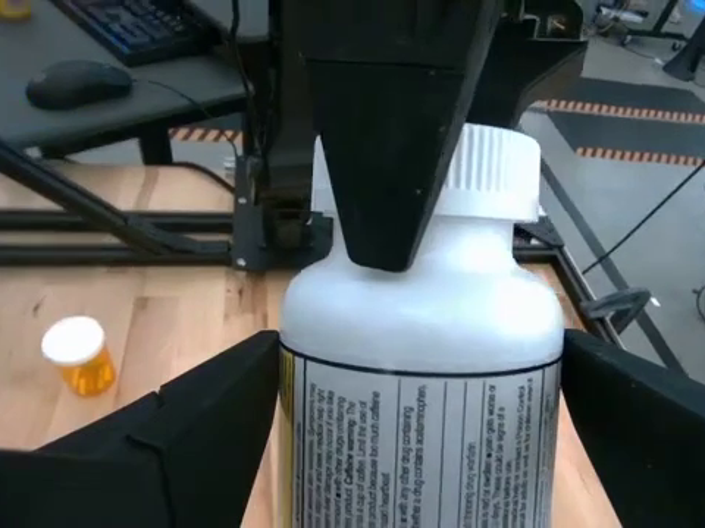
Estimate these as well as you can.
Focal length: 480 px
Am I right that pixel 476,66 is closer to the camera than pixel 250,299, or not?
A: Yes
B: No
A
Quick one: pixel 125,269 or pixel 102,393, which is farther out from the camera?
A: pixel 125,269
B: pixel 102,393
A
If I'm looking through this camera, how far away is pixel 146,354?
A: 0.477 m
B: 0.715 m
A
